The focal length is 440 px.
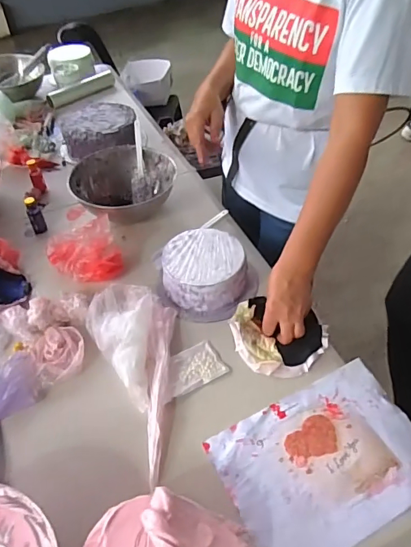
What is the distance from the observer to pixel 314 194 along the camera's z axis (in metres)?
0.69

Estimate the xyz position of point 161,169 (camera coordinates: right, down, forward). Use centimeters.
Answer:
(-10.2, -24.2, 102.0)

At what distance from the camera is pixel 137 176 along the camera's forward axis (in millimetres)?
1016

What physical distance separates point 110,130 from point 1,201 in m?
0.32

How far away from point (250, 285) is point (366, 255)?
116.0cm

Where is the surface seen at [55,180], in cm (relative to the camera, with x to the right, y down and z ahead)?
(-37.8, -23.5, 110.2)

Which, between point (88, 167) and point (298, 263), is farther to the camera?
point (88, 167)

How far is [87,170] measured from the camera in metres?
1.00

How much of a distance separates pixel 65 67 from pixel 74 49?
138 mm

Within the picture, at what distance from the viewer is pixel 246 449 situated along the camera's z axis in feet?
2.04

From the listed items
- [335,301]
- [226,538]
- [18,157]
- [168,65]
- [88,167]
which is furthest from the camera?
[168,65]

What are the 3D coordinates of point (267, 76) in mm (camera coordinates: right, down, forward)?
(107, -339, 756)

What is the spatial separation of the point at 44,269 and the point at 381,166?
6.059ft

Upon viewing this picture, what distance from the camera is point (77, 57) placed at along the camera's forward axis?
1.46 m

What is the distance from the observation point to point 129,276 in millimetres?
879

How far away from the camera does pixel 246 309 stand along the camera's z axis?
0.78m

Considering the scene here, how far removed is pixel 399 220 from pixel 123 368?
1.66 meters

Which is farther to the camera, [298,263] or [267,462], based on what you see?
[298,263]

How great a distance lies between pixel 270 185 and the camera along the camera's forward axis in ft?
2.93

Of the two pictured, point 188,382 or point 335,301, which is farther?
point 335,301

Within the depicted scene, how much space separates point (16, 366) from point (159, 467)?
277 mm

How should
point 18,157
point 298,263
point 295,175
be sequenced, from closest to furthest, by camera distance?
point 298,263
point 295,175
point 18,157

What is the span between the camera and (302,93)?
74.0 centimetres
